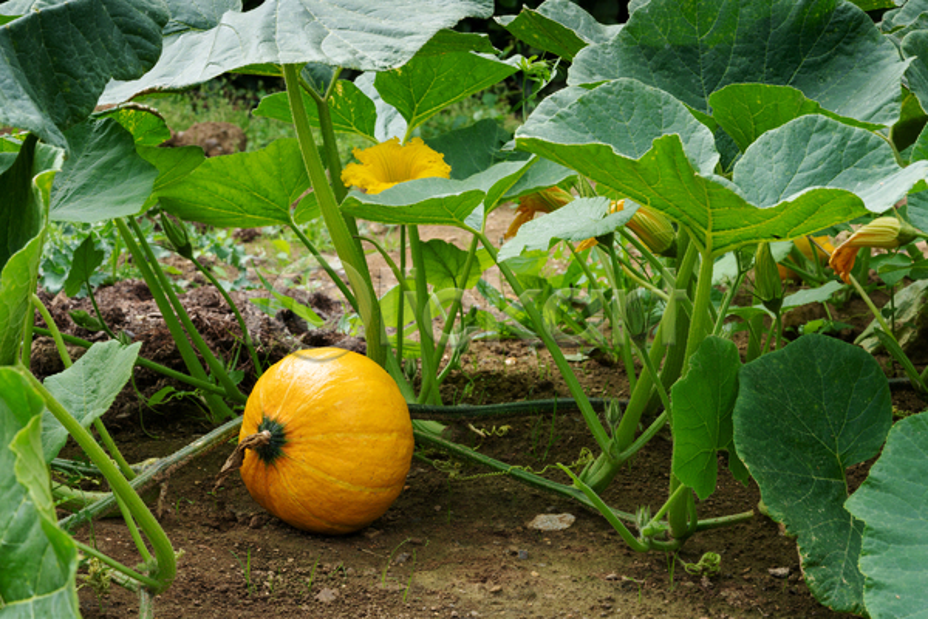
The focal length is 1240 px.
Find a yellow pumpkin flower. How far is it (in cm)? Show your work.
Position in the image: (393, 164)
Edge pixels: (342, 172), (443, 158)
Span in pixels = sqrt((443 - 342)^2 + (172 - 158)^2) = 102 px
Real span: about 12.5 cm
Distance = focal length * real span / span in pixels = 1240 * 12.5 / 102 = 152.0 cm
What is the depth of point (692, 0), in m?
1.379
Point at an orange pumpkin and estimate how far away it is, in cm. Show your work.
Position in the image: (327, 441)
Edge pixels: (327, 348), (328, 533)
Span in pixels = sqrt((328 - 327)^2 + (533 - 348)^2) = 185 px
Real span: about 21.1 cm
Distance = focal length * real span / span in pixels = 1240 * 21.1 / 185 = 141.4 cm
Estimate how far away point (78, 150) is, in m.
1.379
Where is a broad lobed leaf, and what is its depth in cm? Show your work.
Position in the image: (685, 163)
Edge pixels: (522, 129), (899, 197)
Span in pixels = sqrt((899 - 522)^2 + (197 - 129)^2) = 383 px
Real span: about 36.3 cm
Distance = focal length * real span / span in pixels = 1240 * 36.3 / 383 = 117.5 cm
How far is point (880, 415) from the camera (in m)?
1.262
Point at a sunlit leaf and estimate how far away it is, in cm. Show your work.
Position in the image: (704, 413)
Edge pixels: (696, 494), (716, 338)
Span in pixels = sqrt((716 - 696)^2 + (494 - 338)^2) = 157 px
Real span: about 16.0 cm
Distance = focal length * real span / span in pixels = 1240 * 16.0 / 157 = 126.4 cm
